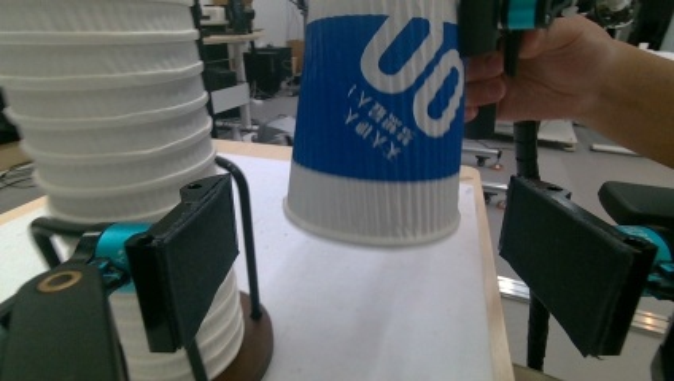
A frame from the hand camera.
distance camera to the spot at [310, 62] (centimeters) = 11.9
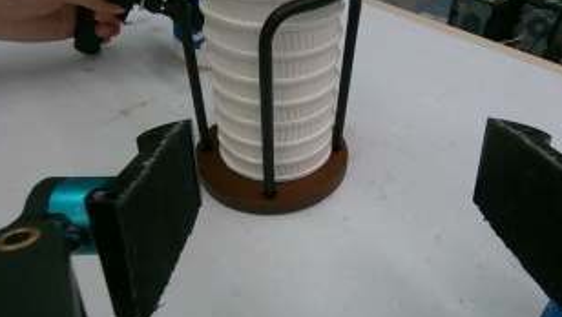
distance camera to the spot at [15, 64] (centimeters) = 40.7
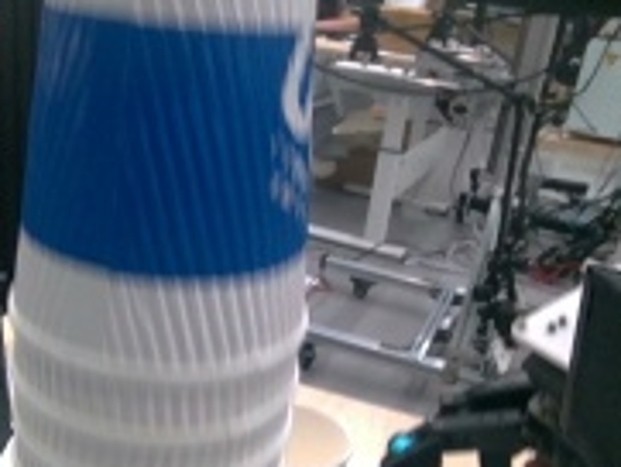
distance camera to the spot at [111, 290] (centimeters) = 16.0
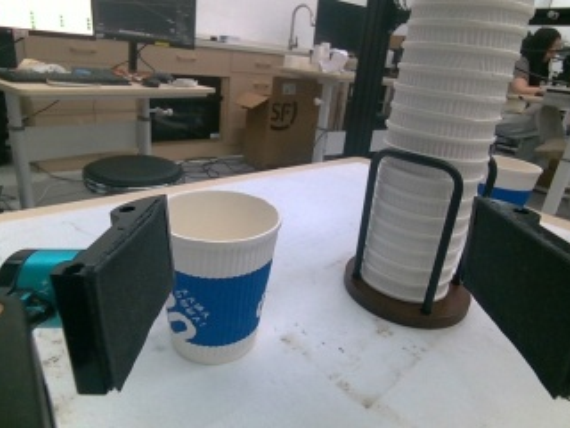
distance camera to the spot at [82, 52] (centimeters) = 214.7
